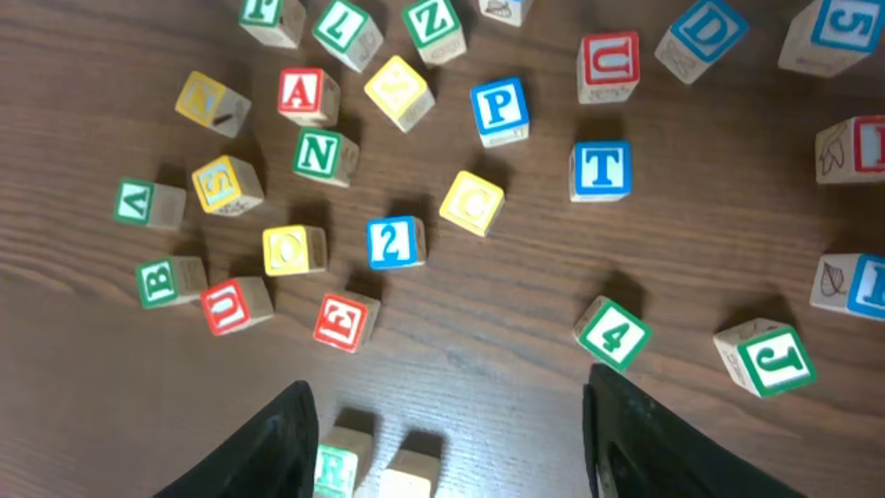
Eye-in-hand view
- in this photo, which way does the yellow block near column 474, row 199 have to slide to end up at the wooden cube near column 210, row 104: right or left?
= left
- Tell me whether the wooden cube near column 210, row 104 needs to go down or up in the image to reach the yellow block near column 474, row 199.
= down
